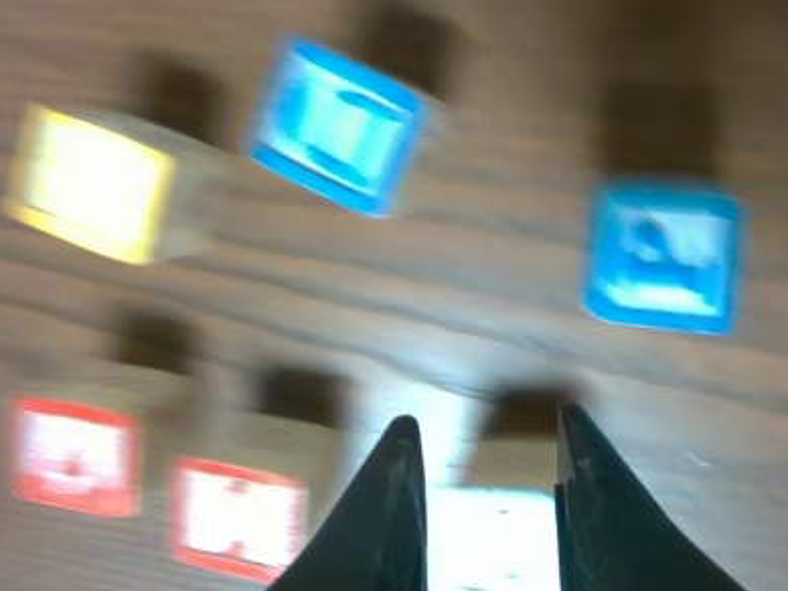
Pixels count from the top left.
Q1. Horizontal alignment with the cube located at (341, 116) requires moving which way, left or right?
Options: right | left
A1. left

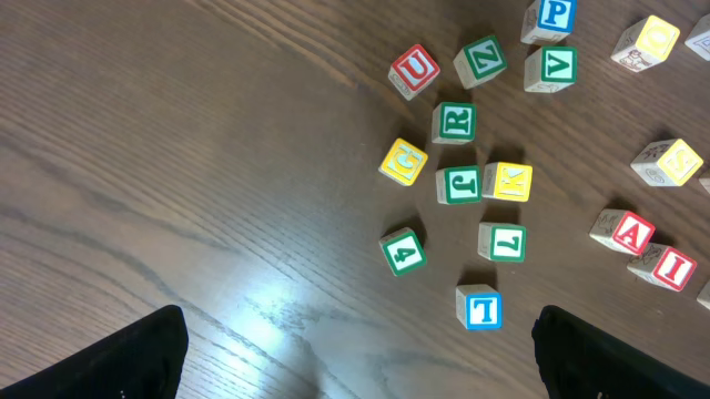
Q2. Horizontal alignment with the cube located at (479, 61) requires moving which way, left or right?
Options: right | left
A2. right

